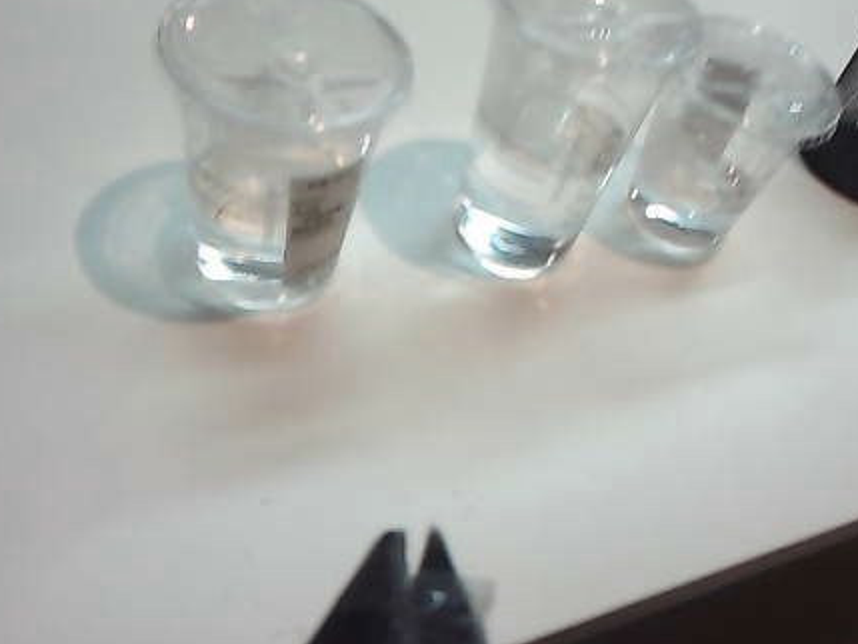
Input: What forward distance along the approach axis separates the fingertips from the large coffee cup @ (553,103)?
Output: Looks like 0.290 m.
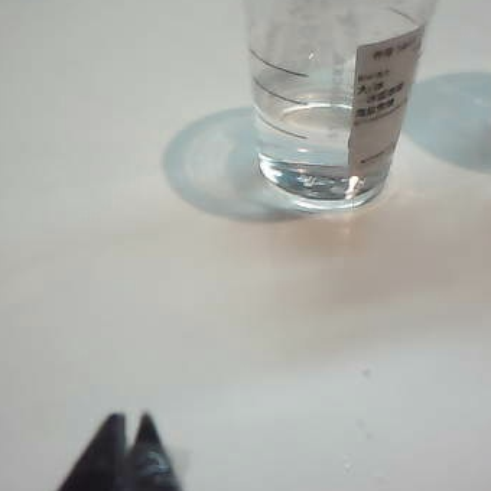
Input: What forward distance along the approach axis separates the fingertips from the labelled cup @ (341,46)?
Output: Looks like 0.180 m.
